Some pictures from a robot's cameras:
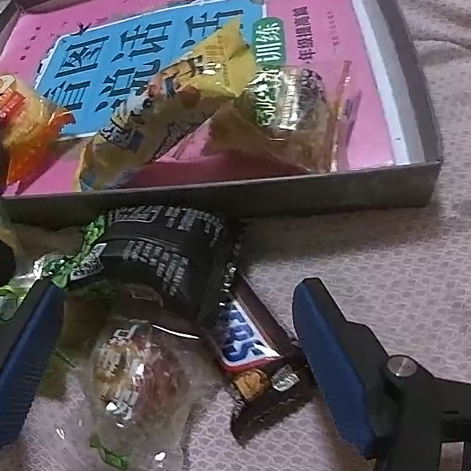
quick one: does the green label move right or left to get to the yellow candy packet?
Left
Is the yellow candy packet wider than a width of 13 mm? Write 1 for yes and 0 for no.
1
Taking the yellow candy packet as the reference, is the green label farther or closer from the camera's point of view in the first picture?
Farther
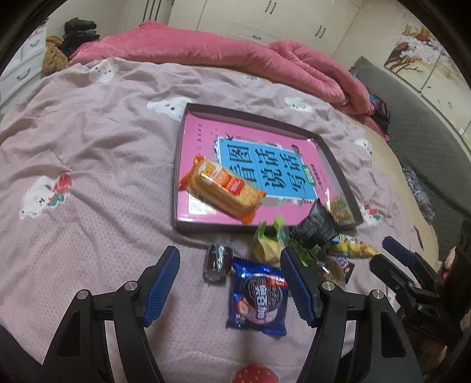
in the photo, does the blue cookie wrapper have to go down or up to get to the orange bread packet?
Up
